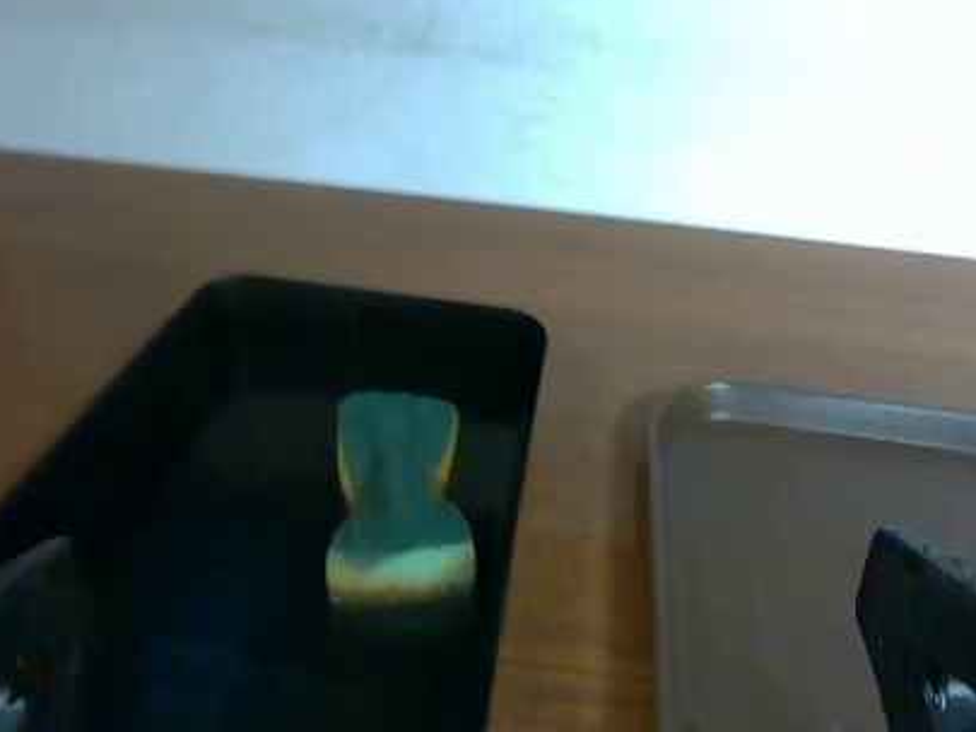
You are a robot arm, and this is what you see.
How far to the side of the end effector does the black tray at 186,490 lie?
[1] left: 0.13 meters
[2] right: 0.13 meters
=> 1
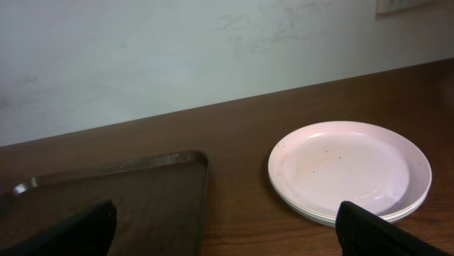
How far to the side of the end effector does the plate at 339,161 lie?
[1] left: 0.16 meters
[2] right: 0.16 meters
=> 2
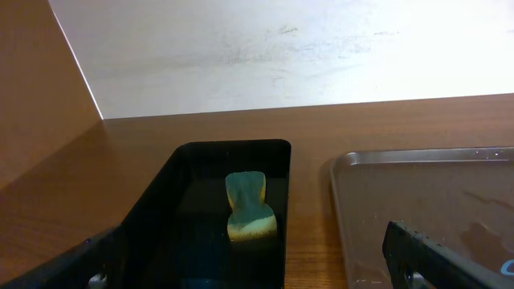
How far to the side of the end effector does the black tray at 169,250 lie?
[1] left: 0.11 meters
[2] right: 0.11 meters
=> 1
